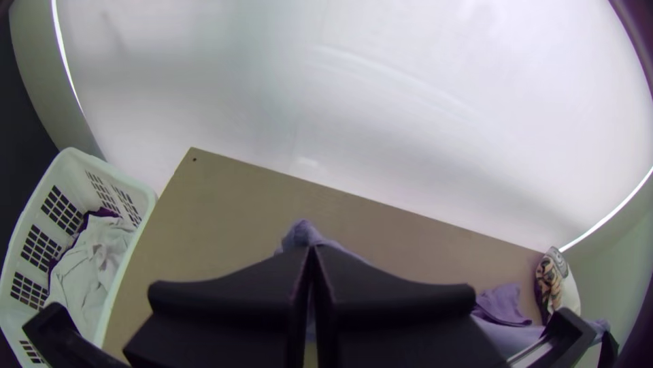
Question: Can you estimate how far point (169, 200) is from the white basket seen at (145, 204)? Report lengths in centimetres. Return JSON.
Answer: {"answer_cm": 7.5}

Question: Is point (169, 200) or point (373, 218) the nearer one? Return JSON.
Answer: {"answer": "point (169, 200)"}

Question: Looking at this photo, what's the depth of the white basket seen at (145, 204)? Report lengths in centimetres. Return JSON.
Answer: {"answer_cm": 36.0}

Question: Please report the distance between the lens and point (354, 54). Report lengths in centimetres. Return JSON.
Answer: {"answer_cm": 26.4}

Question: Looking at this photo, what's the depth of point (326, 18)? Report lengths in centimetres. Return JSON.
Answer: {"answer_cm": 23.0}

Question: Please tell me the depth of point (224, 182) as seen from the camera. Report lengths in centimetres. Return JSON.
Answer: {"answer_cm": 38.2}

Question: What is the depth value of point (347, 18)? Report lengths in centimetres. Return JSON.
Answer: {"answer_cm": 22.5}

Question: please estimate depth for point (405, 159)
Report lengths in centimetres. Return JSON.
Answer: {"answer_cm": 39.7}

